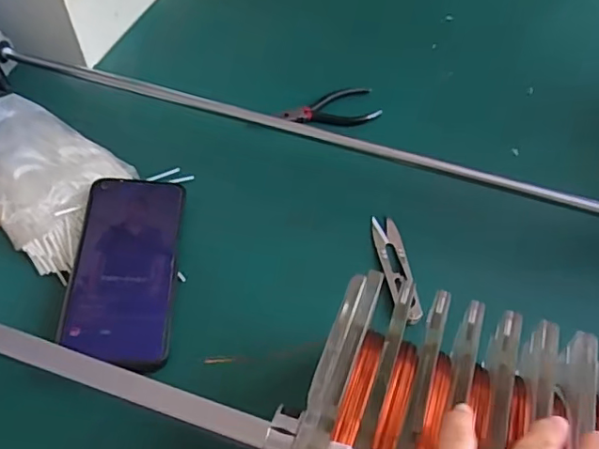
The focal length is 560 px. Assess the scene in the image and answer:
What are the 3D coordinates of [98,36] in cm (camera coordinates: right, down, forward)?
(-21.7, -20.3, 60.7)

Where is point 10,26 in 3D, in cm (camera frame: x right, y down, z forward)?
(-29.5, -20.2, 57.8)

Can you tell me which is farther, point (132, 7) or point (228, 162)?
point (132, 7)

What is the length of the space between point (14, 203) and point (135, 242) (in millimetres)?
118

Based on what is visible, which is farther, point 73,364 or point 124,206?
point 124,206

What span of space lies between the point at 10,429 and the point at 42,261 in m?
0.135

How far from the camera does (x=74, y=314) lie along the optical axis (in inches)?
15.93

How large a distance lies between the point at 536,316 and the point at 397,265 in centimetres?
13.9

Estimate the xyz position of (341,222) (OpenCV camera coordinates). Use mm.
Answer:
(40, -2, 521)

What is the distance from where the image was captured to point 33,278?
1.465ft

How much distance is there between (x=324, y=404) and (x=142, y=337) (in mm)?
168

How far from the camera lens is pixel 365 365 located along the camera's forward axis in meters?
0.290

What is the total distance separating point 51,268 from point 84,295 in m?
0.056

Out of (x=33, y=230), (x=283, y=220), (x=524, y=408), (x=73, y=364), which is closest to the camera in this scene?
(x=524, y=408)

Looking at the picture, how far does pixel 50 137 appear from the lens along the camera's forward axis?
505 millimetres

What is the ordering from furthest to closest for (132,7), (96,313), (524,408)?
1. (132,7)
2. (96,313)
3. (524,408)

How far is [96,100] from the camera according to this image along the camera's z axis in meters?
0.579

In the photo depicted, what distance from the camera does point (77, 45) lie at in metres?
0.581

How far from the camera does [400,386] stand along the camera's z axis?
0.285 meters

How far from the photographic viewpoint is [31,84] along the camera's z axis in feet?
1.872

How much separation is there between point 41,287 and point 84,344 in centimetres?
8.0

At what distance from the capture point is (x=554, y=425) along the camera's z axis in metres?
0.245

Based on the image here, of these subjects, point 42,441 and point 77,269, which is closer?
point 42,441
